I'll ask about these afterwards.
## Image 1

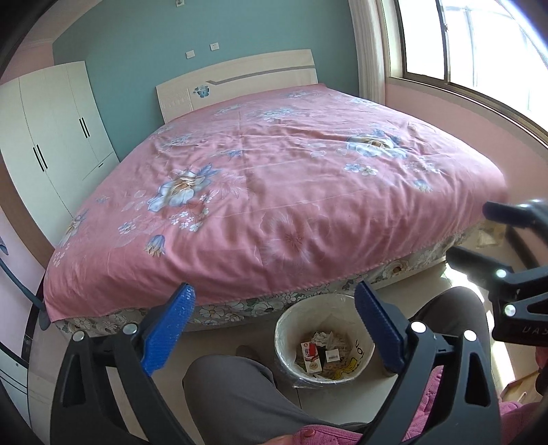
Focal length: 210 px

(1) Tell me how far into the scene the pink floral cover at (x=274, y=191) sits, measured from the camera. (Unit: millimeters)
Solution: 445 mm
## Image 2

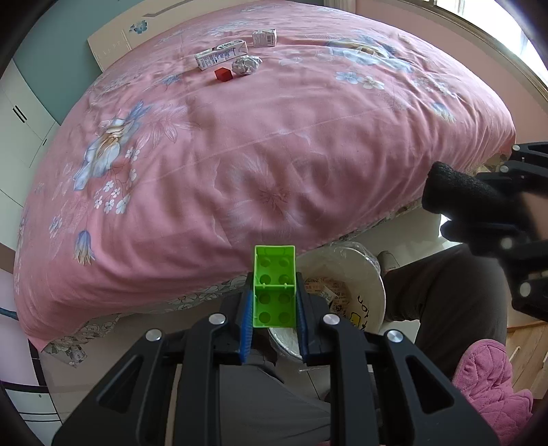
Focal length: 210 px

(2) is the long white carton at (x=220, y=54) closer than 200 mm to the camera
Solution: no
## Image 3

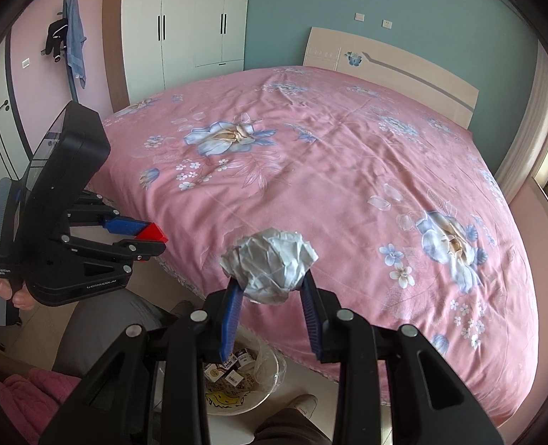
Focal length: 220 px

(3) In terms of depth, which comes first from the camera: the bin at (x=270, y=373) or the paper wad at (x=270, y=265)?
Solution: the paper wad
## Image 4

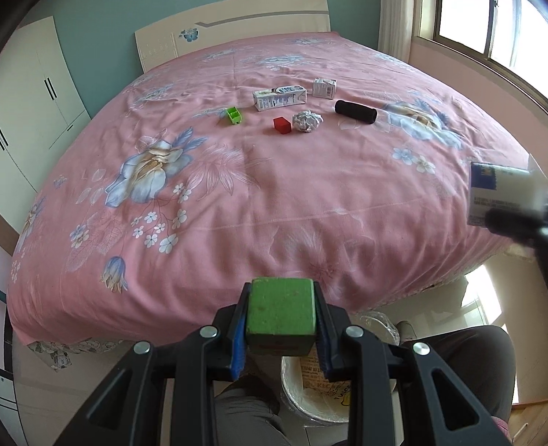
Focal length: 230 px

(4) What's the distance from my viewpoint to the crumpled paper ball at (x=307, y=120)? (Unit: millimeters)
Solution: 372 mm
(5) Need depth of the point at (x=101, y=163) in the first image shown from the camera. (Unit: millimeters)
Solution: 1775 mm
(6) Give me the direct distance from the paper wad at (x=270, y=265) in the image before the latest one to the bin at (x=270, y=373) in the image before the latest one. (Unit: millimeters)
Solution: 432 mm
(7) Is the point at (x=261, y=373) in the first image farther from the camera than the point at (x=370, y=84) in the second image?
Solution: yes
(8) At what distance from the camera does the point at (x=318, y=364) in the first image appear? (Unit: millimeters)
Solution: 553 mm
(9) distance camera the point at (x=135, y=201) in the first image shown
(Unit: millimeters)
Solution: 566 mm
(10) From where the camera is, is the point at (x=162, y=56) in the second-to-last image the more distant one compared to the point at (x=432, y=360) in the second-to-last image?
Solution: yes
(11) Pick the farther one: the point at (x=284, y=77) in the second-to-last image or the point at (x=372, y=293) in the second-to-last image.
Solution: the point at (x=284, y=77) in the second-to-last image
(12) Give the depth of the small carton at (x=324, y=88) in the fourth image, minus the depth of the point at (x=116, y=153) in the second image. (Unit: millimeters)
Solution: 203 mm
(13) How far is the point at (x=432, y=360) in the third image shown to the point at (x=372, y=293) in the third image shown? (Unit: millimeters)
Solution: 246 mm
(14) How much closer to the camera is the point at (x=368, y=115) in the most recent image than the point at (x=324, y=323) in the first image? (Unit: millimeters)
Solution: 249 mm
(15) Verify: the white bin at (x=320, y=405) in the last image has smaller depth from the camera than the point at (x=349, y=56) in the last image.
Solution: yes
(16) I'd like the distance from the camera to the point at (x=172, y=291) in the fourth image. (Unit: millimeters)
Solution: 254 mm
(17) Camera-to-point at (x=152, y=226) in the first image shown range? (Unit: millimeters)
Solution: 431 mm
